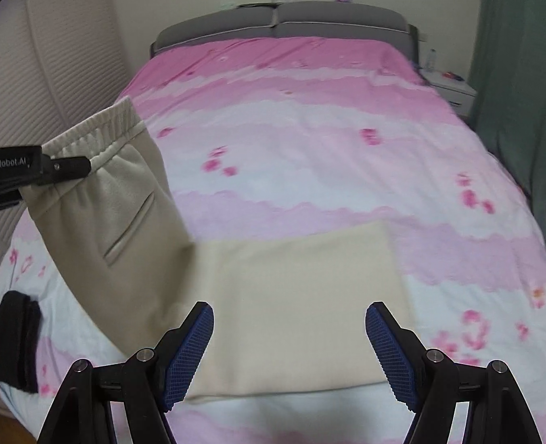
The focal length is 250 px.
Prompt: Taking the spot at <284, 386> as the closer one, how much farther is the pink flowered bed cover seen at <326, 141>?
A: 0.033 metres
B: 0.067 metres
C: 0.281 metres
D: 0.137 metres
Response: C

Prompt: Taking the spot at <431, 298> as the closer one, how much farther is the spot at <433, 63>?
A: 1.035 metres
B: 2.077 metres
Response: A

Prompt: Taking the spot at <350, 307> as the closer one, how much farther is the spot at <272, 109>?
A: 0.327 metres
B: 0.079 metres
C: 0.663 metres
D: 0.161 metres
Response: A

Prompt: Taking the spot at <216, 296> as the closer one, how much farther is the spot at <488, 128>?
A: 0.225 metres
B: 0.410 metres
C: 0.747 metres
Response: C

Prompt: Taking depth into account, what's the distance between the spot at <431, 298> and the pink flowered bed cover seen at <326, 141>?
A: 0.399 metres
B: 0.691 metres
Response: A

